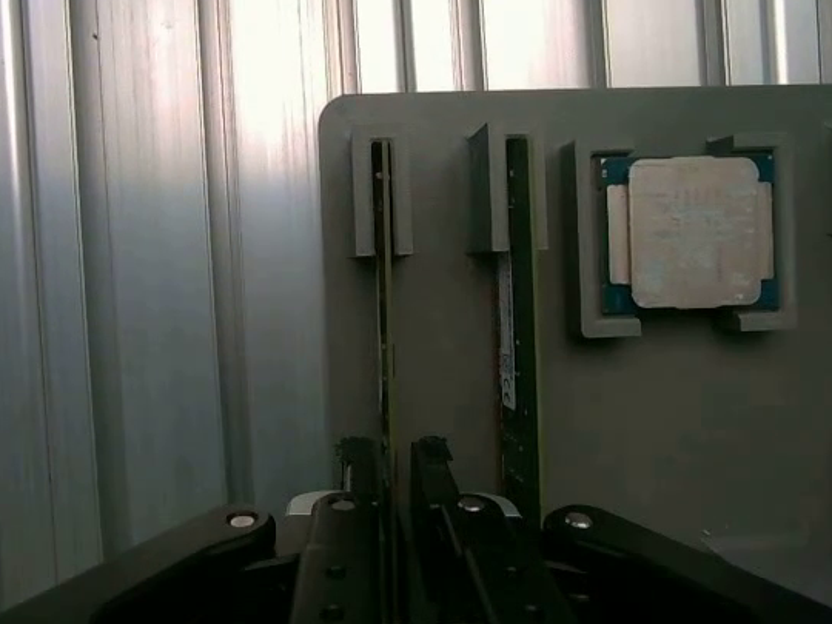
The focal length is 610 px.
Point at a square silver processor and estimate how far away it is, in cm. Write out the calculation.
Position in the image: (700, 214)
Edge pixels: (697, 158), (702, 308)
Size in pixels = √((702 − 697)² + (308 − 158)²) = 150 px
Real size ≈ 4.3 cm
Depth = focal length × real size / size in pixels = 610 × 4.3 / 150 = 17.5 cm
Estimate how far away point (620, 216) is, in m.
0.172
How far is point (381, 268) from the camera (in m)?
0.165
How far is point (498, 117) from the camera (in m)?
0.185
